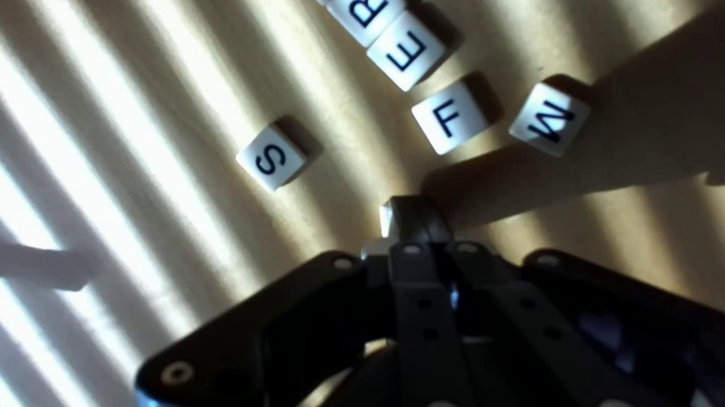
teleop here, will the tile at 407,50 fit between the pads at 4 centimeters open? Yes
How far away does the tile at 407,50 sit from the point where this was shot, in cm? ~15.4 centimeters
